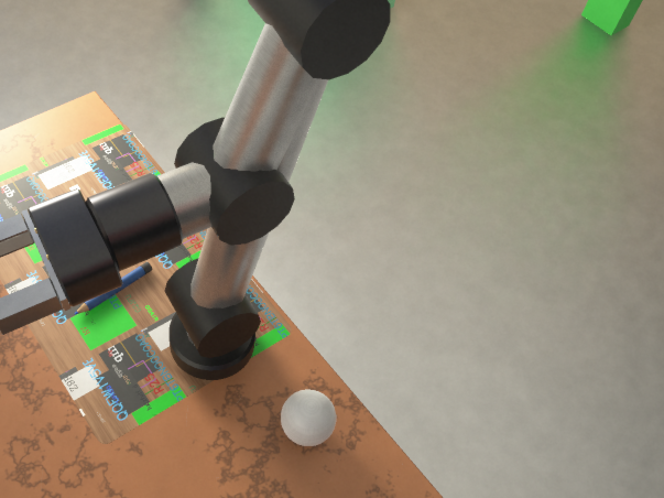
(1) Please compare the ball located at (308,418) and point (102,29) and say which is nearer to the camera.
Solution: Should be the ball located at (308,418).
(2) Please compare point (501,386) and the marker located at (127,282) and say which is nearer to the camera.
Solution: Should be the marker located at (127,282).
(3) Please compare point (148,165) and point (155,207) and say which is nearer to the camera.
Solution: Should be point (155,207).
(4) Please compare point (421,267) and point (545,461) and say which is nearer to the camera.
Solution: Should be point (545,461).
